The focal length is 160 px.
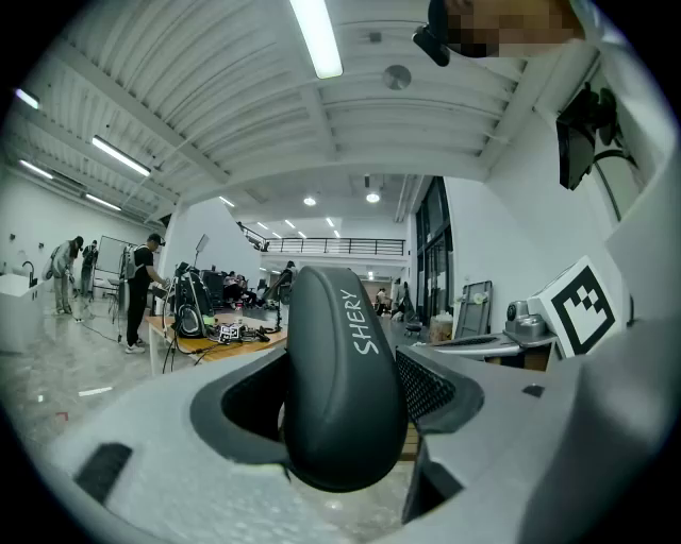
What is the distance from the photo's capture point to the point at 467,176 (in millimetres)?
1486

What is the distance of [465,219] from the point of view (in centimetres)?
218.3

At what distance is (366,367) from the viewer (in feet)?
0.28

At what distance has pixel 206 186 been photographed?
2315mm

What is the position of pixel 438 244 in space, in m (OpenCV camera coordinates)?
(2.652, -0.680, 3.899)

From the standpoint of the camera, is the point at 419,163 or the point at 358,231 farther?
the point at 358,231

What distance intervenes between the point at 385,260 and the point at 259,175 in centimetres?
560.4

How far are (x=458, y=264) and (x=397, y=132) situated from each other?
7.241 feet

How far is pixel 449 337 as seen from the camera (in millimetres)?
2299

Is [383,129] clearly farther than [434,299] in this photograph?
No

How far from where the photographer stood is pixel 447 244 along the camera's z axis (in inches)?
131.62

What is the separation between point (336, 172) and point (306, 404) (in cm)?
227.4

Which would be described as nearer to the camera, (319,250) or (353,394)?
(353,394)

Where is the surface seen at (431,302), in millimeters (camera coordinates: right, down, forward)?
(2549, 896, 4092)

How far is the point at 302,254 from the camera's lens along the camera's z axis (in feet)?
23.55

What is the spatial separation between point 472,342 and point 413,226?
21.515 ft

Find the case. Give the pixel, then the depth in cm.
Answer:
(342, 361), 8.8 cm

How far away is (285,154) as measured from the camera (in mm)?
1906
